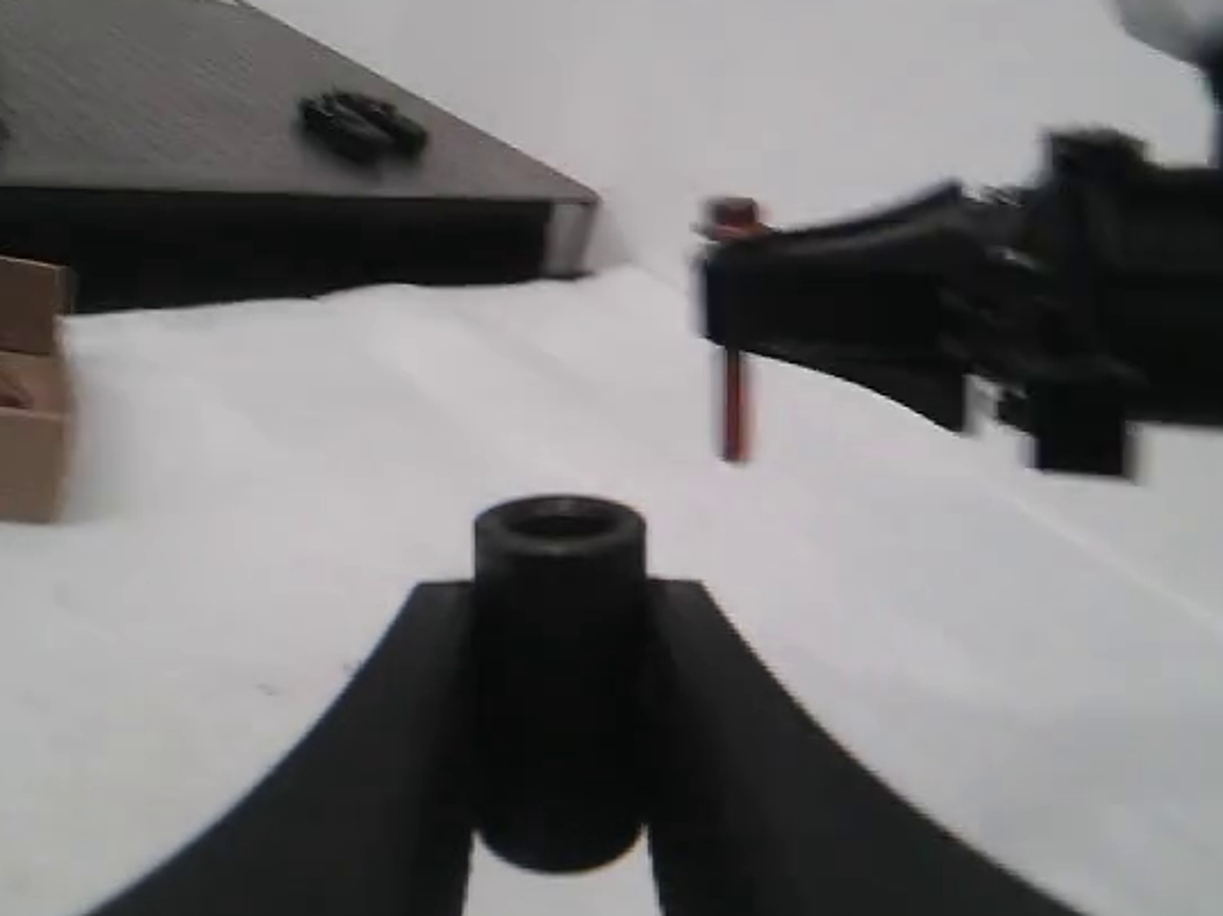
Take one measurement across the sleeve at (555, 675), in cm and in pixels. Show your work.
Physical size ≈ 3.6 cm
Edge pixels: (549, 873), (562, 496)
Size in the image = √((562 - 549)² + (873 - 496)²) = 377 px
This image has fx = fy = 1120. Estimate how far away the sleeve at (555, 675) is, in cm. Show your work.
Distance = focal length × physical size / size in the image = 1120 × 3.6 / 377 = 10.7 cm
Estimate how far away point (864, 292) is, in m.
0.282
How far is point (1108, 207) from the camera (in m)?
0.259
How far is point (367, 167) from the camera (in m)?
0.880
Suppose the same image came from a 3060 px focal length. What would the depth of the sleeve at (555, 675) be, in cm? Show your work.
Distance = focal length × physical size / size in the image = 3060 × 3.6 / 377 = 29.2 cm
